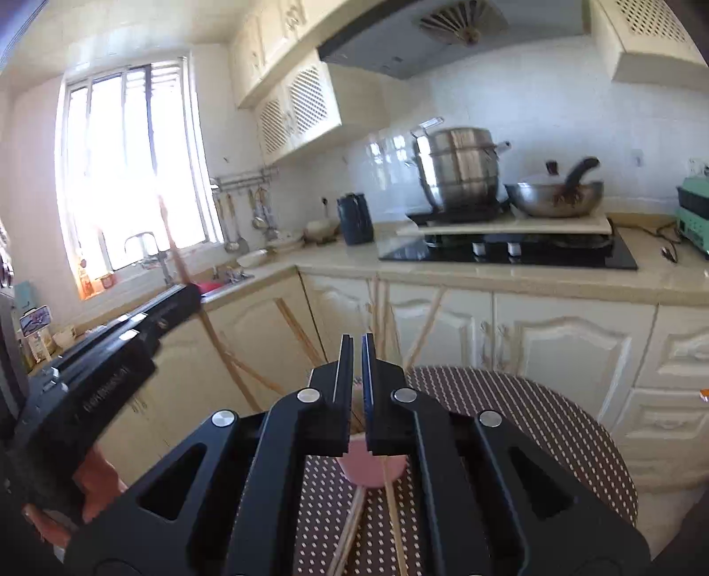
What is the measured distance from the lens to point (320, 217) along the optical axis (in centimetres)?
183.1

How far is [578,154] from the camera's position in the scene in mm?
684

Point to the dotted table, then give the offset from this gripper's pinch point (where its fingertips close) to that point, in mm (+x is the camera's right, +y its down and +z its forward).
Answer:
(532, 421), offset (236, 165, 144)

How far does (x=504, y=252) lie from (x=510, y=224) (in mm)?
85

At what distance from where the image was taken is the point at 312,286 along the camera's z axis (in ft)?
3.71

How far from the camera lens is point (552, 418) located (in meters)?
0.26

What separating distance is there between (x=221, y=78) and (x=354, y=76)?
965mm

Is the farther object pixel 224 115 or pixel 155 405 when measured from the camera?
pixel 224 115

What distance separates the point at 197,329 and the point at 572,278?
1132mm

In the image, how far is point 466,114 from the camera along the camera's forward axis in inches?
37.44

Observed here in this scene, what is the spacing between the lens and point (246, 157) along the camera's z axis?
1.50 meters

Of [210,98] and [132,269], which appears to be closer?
[132,269]

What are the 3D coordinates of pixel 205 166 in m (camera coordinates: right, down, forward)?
(-0.881, -0.620, 1.336)

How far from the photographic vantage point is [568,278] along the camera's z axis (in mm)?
437

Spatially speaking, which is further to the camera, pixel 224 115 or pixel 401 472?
pixel 224 115

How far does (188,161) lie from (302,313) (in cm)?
117.3

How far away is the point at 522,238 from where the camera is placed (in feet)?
2.01

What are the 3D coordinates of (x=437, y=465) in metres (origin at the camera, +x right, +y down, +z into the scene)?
(0.019, 0.045, 0.050)
